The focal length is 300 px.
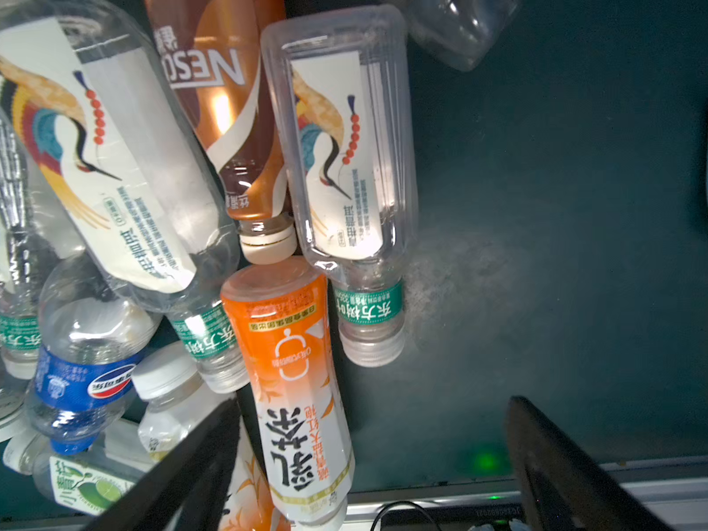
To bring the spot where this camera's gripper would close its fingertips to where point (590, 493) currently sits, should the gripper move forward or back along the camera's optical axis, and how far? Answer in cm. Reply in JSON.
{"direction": "back", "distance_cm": 3.6}

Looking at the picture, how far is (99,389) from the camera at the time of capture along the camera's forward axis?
0.682ft

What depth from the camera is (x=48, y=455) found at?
26.3 centimetres

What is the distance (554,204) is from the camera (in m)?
0.163

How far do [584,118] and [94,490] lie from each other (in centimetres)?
42.5

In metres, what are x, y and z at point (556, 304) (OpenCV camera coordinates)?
(0.128, 0.023, 0.183)

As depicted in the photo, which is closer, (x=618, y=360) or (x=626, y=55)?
(x=626, y=55)

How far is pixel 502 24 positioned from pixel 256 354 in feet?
0.670

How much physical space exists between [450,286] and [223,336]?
0.147 m

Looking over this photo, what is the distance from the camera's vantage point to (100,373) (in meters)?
0.201

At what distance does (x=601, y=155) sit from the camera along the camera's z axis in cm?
15.1

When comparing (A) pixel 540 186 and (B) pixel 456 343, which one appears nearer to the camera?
(A) pixel 540 186

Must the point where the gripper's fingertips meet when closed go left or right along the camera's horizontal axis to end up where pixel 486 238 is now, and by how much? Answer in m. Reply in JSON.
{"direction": "right", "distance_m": 0.077}

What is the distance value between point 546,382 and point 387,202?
17.4 centimetres

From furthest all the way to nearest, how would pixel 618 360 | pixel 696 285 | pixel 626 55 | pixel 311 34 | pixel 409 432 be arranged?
pixel 409 432 → pixel 618 360 → pixel 696 285 → pixel 626 55 → pixel 311 34

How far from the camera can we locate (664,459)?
208 millimetres

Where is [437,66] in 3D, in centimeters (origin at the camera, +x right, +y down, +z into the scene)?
(4.5, -10.0, 15.1)

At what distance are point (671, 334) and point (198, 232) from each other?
11.16 inches

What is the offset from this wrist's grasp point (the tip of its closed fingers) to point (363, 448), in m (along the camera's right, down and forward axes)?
(0.005, 0.096, 0.157)

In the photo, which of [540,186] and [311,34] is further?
[540,186]

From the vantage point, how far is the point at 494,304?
0.627ft

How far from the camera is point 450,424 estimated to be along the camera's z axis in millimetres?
231

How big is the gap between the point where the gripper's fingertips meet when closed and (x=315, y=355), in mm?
83

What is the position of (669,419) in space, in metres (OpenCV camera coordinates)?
(0.212, 0.096, 0.196)

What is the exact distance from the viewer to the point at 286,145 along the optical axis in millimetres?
125

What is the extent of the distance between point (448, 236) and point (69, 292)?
23.0 centimetres

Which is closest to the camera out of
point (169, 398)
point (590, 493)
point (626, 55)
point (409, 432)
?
point (590, 493)
